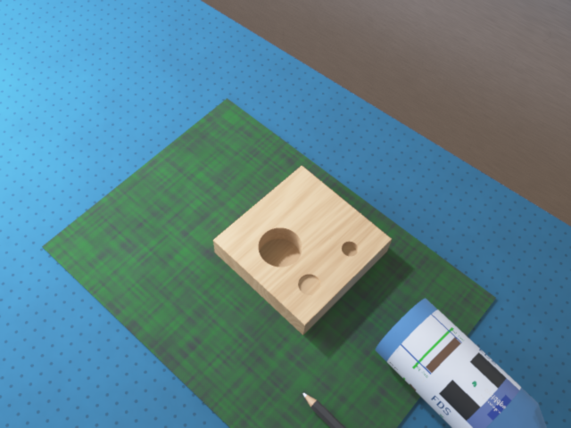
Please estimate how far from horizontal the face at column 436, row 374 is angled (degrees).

39°

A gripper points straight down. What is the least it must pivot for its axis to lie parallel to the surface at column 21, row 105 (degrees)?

90°

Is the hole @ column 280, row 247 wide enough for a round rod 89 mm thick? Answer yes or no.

no

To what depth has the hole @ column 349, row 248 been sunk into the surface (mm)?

8 mm

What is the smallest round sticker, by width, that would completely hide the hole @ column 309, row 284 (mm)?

22 mm

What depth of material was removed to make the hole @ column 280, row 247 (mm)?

24 mm

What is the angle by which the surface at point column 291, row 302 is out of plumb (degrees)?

90°

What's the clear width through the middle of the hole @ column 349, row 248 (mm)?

17 mm

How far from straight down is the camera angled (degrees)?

30°

